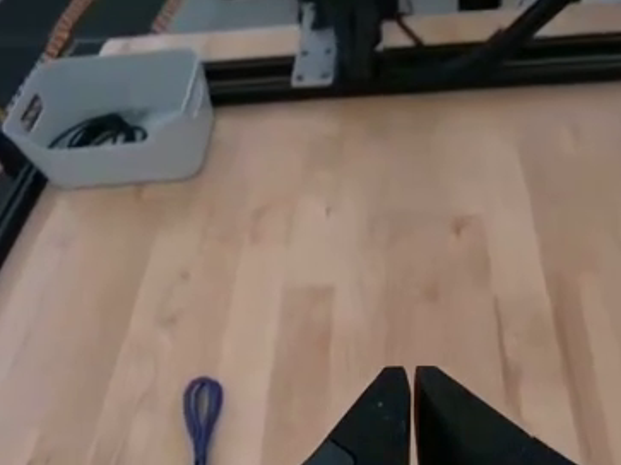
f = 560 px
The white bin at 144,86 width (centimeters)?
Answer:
21.0
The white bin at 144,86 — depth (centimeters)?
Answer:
64.6
